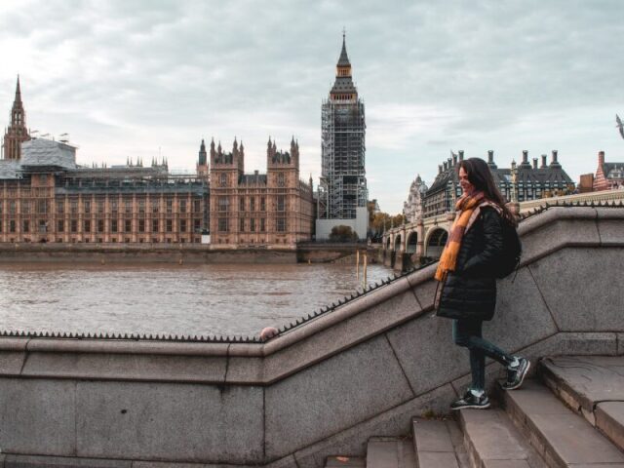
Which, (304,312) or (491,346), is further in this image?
(304,312)

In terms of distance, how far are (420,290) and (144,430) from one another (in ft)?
7.07

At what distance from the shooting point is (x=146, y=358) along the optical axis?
4355 millimetres

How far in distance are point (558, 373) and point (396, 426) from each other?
112cm

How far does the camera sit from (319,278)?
41.9 metres

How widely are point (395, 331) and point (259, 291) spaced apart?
2661 centimetres

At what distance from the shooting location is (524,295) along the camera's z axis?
14.4 feet

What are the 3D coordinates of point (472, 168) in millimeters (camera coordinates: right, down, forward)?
(1047, -429, 4062)

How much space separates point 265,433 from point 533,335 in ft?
6.52

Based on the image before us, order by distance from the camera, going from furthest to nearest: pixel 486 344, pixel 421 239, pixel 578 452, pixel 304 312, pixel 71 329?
pixel 421 239 > pixel 304 312 > pixel 71 329 > pixel 486 344 > pixel 578 452

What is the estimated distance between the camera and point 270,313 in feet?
69.3

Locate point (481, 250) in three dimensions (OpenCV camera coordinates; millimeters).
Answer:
(1064, 101, 3914)

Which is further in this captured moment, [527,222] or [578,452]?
[527,222]

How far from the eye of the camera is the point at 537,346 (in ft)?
14.3

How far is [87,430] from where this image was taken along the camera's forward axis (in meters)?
4.36

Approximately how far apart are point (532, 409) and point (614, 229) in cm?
162

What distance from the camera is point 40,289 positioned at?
3116 cm

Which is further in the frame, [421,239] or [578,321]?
[421,239]

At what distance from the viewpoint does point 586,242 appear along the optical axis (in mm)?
4406

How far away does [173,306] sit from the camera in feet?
77.2

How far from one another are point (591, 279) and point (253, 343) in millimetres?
2452

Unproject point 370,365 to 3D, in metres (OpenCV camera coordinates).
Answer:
(0.41, 0.92, 4.36)

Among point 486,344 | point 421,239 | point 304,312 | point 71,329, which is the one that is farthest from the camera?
point 421,239
